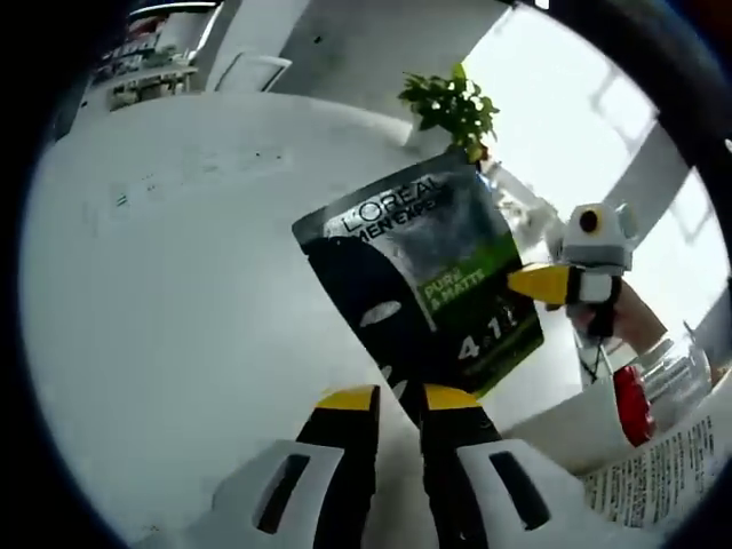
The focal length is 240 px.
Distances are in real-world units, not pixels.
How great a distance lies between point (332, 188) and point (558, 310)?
0.508 metres

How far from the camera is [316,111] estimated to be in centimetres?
59.5

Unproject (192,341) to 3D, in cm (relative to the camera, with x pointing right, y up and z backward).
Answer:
(-11.8, -3.6, -10.7)

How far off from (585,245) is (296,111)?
71.0cm

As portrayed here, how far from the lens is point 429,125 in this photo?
0.622m

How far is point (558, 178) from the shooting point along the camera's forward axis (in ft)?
5.365

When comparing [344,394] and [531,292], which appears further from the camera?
[531,292]

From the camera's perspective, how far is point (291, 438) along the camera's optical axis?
0.341 ft

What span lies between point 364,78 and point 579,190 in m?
2.276

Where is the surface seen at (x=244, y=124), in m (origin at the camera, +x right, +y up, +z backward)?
(-0.277, 0.300, -0.327)

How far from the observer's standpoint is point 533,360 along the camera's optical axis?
26.1cm

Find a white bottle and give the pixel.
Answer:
[572, 429]

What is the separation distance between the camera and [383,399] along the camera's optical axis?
14.7cm

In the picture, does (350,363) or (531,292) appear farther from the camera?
(350,363)

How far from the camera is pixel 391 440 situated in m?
0.129

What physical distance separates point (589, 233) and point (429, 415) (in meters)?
0.226

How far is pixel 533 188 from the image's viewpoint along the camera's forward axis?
177.1 cm

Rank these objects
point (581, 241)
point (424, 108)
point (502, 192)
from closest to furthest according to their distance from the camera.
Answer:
point (581, 241)
point (424, 108)
point (502, 192)

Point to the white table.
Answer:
(172, 286)

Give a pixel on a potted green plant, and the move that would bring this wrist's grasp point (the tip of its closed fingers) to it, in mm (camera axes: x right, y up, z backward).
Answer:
(452, 103), offset (204, 620, -480)
